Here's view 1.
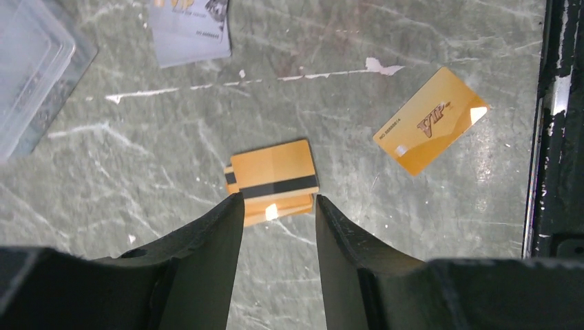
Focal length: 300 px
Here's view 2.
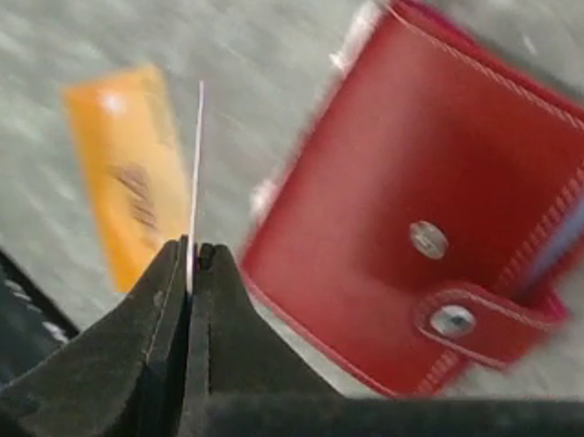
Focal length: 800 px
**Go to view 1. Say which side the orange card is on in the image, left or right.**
right

